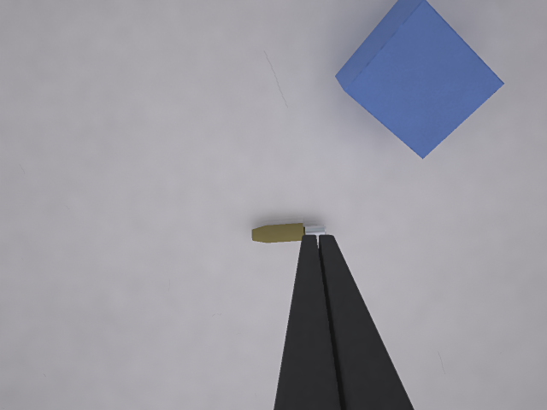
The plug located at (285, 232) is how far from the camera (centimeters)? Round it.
Roughly 17 cm from the viewpoint.
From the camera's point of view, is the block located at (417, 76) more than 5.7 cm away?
yes
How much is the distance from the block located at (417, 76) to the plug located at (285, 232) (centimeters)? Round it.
I'd say 9 cm.
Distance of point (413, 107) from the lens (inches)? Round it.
About 5 in.
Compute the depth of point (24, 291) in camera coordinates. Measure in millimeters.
It's about 209 mm away.
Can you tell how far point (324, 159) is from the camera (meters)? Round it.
It's 0.16 m away.
